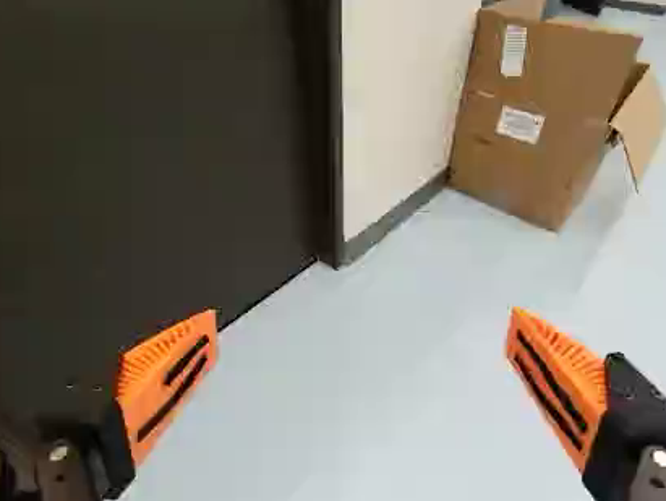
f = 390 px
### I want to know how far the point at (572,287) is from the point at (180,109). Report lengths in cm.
118.2cm

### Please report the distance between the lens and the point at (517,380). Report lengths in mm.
952mm

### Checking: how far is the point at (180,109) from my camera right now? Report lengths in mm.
705mm

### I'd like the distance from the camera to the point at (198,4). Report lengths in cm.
63.9cm

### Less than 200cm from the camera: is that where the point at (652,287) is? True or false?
true

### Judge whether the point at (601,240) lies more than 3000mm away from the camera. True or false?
false

